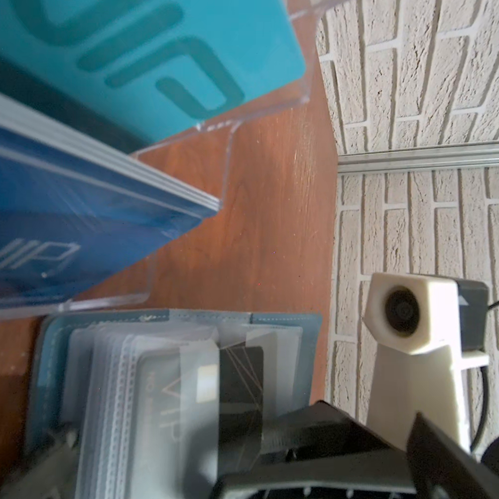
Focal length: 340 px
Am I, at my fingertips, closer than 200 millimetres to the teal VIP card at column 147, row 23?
Yes
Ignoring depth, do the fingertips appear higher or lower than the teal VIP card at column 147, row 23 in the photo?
Lower
